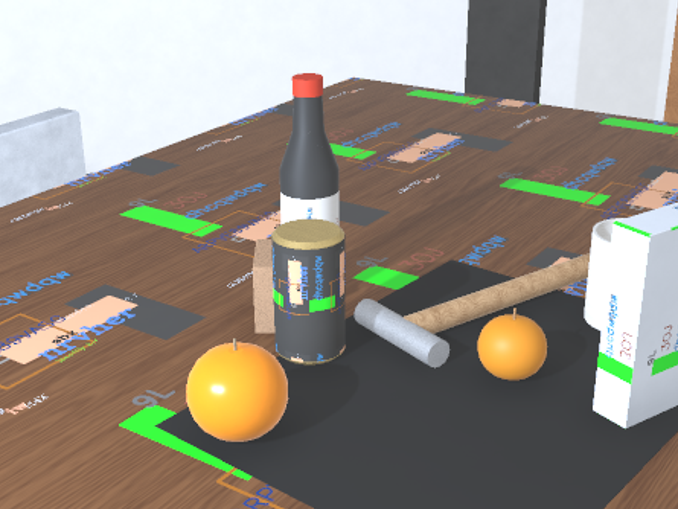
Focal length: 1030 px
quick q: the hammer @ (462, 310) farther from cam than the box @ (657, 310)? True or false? true
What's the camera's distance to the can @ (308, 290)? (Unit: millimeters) around 913 millimeters
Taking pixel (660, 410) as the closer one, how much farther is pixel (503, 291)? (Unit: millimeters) around 169 millimeters
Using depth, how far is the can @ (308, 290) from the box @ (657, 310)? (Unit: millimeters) around 293 millimeters
